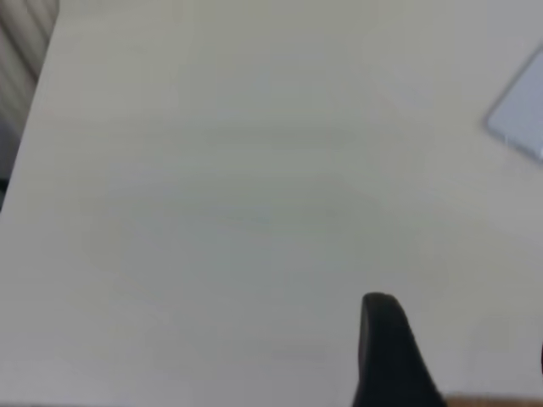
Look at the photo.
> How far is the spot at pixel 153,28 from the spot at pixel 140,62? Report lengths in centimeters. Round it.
Roughly 5 centimeters.
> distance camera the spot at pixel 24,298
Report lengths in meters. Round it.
0.48 meters or so.
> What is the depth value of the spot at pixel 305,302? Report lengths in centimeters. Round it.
It's about 47 centimeters away.
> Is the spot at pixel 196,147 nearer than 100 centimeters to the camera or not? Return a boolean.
true
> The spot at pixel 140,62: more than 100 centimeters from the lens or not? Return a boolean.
false
